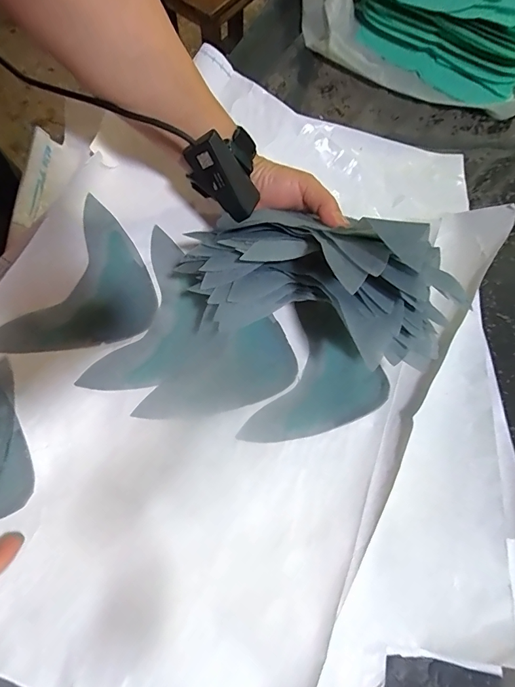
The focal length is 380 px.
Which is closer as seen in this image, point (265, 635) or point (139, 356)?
point (265, 635)

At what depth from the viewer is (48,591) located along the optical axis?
29.8cm

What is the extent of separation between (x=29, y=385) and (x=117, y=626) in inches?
8.16

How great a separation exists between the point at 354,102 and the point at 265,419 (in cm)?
40.8

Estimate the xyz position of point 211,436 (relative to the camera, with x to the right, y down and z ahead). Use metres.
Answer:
(-0.042, 0.085, 0.347)

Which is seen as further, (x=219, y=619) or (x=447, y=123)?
(x=447, y=123)

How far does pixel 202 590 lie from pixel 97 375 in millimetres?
202

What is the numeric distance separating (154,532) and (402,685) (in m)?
0.23

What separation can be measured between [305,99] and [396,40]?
171 mm

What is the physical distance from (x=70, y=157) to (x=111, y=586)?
41.2 centimetres

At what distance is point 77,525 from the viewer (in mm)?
317

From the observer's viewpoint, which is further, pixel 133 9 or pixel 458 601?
pixel 458 601

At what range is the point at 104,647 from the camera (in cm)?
28.3

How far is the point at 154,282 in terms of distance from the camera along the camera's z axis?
0.39 m

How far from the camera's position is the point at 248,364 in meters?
0.36

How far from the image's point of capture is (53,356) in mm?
351

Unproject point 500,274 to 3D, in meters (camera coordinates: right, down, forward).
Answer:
(0.265, -0.075, 0.419)

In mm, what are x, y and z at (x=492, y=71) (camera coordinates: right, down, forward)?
(288, -334, 470)

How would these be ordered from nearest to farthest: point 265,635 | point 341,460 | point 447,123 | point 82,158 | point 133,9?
1. point 133,9
2. point 265,635
3. point 341,460
4. point 82,158
5. point 447,123

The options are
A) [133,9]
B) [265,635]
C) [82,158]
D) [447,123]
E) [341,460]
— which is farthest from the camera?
[447,123]

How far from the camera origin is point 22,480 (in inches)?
12.86

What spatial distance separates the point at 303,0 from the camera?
0.51m

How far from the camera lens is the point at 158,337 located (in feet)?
1.21
